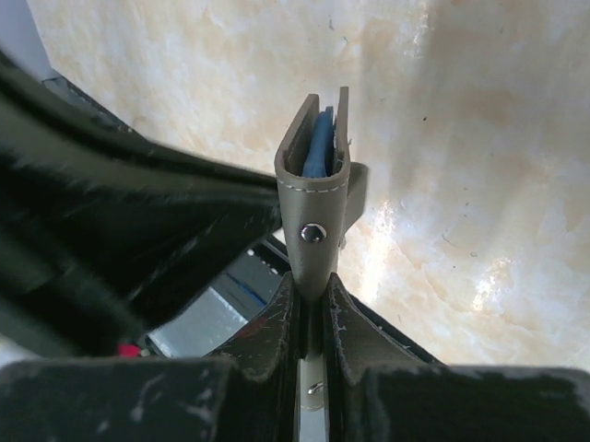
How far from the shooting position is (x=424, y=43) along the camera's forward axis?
170 millimetres

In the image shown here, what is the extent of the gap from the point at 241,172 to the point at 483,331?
161mm

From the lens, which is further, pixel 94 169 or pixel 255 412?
pixel 94 169

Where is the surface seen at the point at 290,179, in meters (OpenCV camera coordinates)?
(-0.001, -0.010, 0.100)

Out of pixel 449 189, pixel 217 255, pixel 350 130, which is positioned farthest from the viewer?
pixel 350 130

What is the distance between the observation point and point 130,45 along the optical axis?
0.380 metres

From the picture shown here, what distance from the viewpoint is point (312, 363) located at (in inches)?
5.28

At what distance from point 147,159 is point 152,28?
0.814 feet

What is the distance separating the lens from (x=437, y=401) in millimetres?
30

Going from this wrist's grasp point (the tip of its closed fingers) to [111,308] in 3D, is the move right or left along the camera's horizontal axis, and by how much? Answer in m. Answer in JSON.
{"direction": "left", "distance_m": 0.069}

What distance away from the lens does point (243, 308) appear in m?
0.448

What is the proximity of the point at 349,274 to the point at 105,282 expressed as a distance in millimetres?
185

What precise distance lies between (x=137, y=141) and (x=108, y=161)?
0.022 metres

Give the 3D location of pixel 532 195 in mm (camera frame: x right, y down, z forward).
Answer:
(102, -11, 163)

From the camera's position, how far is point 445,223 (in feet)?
0.670

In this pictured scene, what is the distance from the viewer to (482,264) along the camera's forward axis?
0.198 m

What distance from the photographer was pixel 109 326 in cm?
14.2

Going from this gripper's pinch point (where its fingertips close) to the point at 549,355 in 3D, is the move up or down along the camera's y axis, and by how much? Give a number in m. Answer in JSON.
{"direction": "down", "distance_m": 0.047}

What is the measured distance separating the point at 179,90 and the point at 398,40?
228 millimetres

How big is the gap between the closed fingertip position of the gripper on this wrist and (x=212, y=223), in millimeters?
44

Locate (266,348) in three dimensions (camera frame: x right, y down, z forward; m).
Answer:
(-0.005, 0.025, 0.079)

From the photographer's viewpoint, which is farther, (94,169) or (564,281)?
(564,281)

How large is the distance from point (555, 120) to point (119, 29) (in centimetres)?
38.0

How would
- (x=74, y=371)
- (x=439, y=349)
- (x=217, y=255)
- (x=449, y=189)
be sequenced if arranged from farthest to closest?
(x=439, y=349) → (x=449, y=189) → (x=217, y=255) → (x=74, y=371)

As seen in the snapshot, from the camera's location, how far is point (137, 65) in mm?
389

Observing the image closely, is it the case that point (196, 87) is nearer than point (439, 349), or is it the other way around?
point (439, 349)

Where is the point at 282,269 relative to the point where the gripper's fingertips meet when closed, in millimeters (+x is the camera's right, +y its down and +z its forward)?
(-18, 22, 211)
